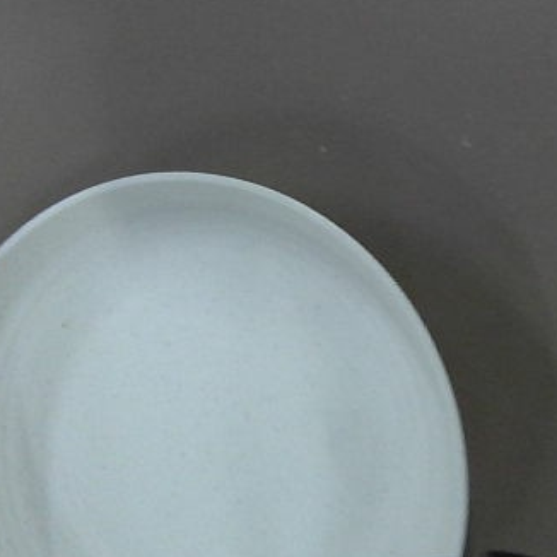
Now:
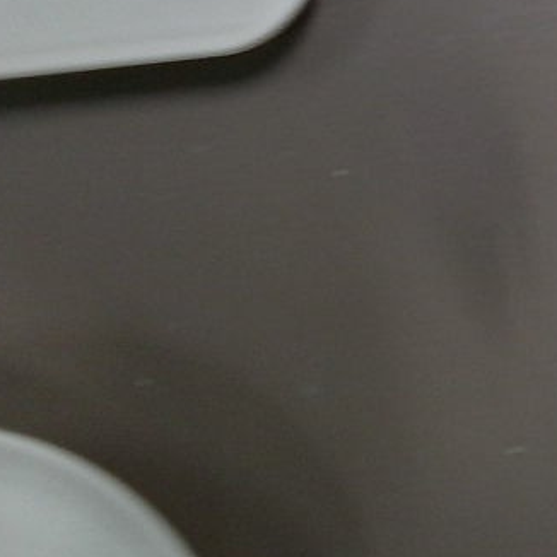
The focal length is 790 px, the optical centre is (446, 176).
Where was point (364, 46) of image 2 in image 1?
out of view
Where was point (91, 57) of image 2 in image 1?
out of view
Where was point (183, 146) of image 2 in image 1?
out of view
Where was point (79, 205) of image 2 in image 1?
[245, 11]
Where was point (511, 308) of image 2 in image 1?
out of view
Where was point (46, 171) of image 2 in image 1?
out of view
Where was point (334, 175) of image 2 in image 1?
out of view
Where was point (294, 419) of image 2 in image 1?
[446, 174]
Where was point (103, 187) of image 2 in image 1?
out of view
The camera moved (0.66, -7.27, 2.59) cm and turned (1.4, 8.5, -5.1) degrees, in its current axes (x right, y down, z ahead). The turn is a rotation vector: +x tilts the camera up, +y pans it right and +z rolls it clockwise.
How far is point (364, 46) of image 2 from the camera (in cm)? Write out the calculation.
Same point in image 1: out of view, so can't triangulate
Depth: about 25.8 cm
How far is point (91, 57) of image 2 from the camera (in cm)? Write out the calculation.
Same point in image 1: out of view, so can't triangulate
Depth: about 25.1 cm
